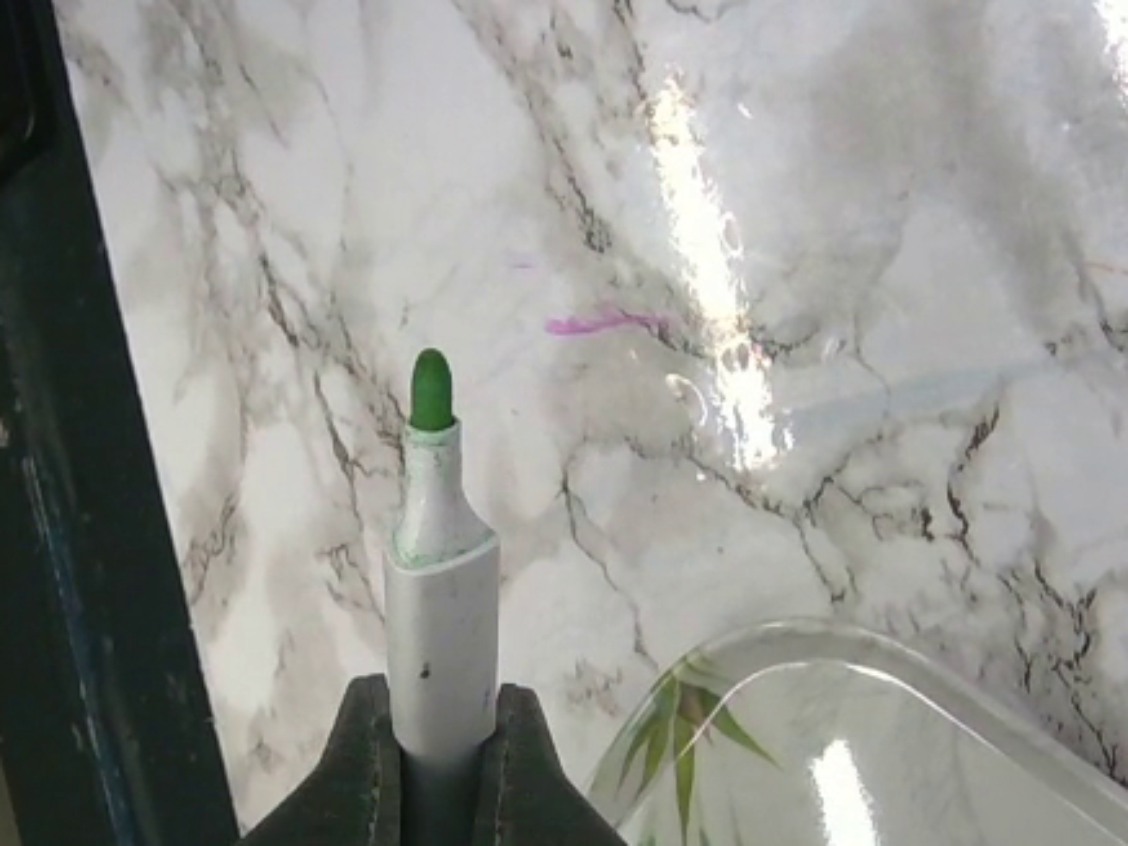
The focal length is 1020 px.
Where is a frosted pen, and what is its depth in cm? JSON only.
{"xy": [445, 550], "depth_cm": 11.7}
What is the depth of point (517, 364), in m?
0.259
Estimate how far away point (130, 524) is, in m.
0.344
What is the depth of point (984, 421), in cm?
20.3
